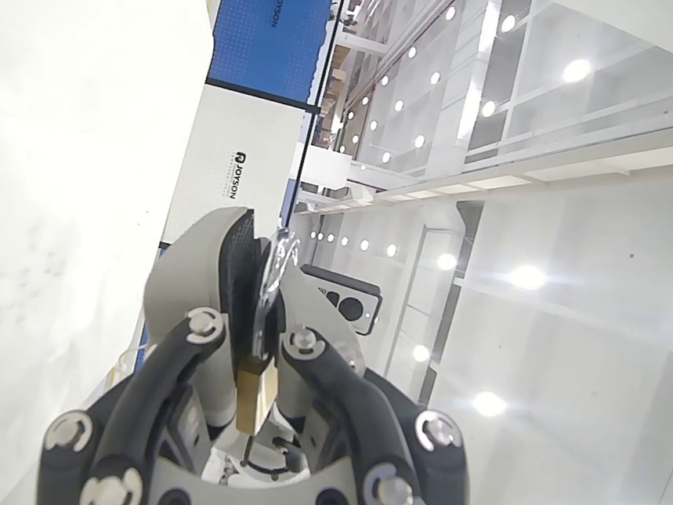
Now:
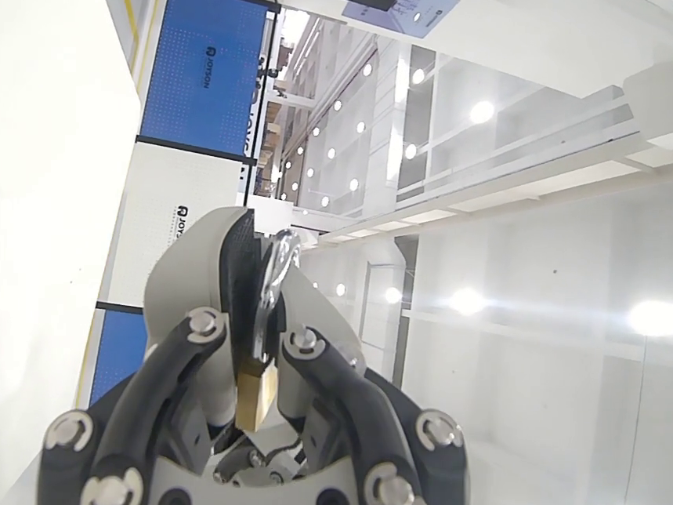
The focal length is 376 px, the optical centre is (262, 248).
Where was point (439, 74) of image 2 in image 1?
[532, 23]
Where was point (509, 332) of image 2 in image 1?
[569, 314]
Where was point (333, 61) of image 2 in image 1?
[412, 1]
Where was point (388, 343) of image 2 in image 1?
[435, 309]
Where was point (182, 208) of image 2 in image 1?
[241, 155]
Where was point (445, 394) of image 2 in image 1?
[488, 367]
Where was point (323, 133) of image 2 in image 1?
[392, 83]
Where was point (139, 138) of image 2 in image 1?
[206, 81]
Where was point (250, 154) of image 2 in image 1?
[313, 101]
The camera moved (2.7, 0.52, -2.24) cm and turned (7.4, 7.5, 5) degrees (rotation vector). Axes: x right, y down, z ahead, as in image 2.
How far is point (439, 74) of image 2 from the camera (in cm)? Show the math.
Same point in image 1: (532, 23)
Lens distortion: too large to triangulate
Depth ≈ 794.6 cm
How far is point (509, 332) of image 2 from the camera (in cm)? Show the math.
Same point in image 1: (569, 314)
Lens distortion: too large to triangulate
Depth ≈ 682.8 cm
